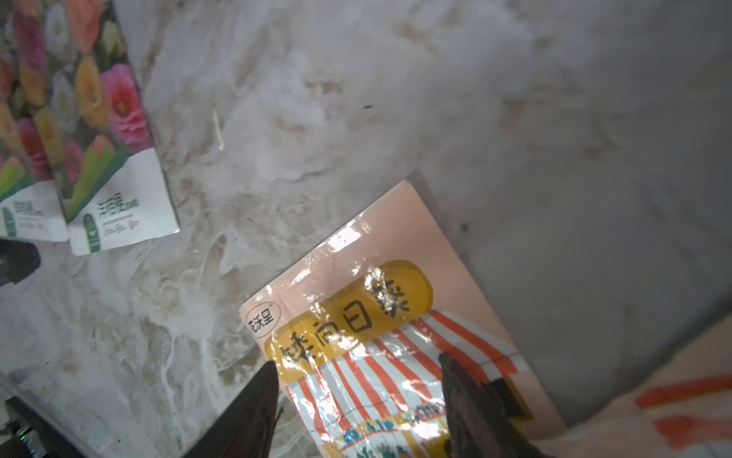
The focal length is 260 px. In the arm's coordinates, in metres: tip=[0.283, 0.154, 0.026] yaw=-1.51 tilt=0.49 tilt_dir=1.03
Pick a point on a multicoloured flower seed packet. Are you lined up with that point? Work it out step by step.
Multicoloured flower seed packet: pixel (69, 96)
Spot straight below the gripper: (374, 353)
Offset right in the image ≈ -0.199 m
Offset up in the image ≈ 0.109 m
Image right, in the arm's axes = (cos(yaw), sin(yaw)) = (cos(-1.51), sin(-1.51)) = (0.061, -0.998)
Image up, in the arm's axes = (-sin(yaw), cos(yaw)) = (0.998, 0.061)
Move = offset right × image right + offset up × image up = -0.199 × (0.061, -0.998) + 0.109 × (0.998, 0.061) = (0.097, 0.205) m
Target = tip + move = (0.283, 0.154) + (0.097, 0.205) = (0.380, 0.359) m
Distance to move = √(0.097² + 0.205²) = 0.227 m
Lined up (within 0.02 m)? 0.227 ≥ 0.02, so no
